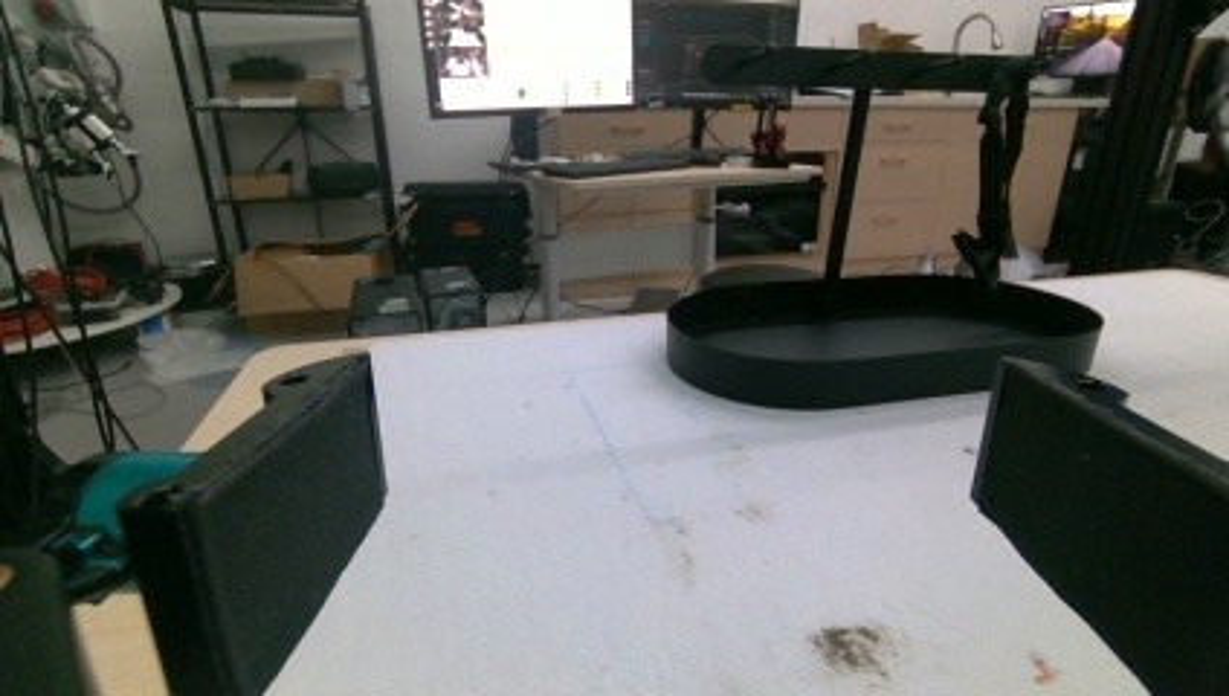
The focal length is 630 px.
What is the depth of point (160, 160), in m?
2.872
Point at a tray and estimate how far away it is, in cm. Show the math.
Position in the image: (859, 340)
Opposite edges: (667, 352), (1098, 329)
Apparent size = √((1098 − 667)² + (352 − 329)²) = 432 px
Real size ≈ 28.5 cm
Distance from the camera = focal length × real size / apparent size = 630 × 28.5 / 432 = 41.6 cm
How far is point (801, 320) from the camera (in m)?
0.482
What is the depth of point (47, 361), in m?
2.269
